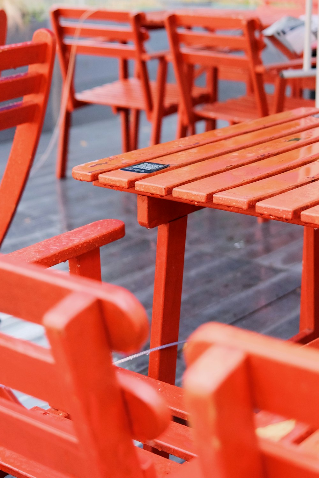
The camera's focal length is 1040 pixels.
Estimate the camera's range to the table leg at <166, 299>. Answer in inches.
120.1 inches
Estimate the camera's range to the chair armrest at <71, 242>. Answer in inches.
109.2 inches
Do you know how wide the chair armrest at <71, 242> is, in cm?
7.0 centimetres
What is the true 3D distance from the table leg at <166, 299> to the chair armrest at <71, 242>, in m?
0.413 metres
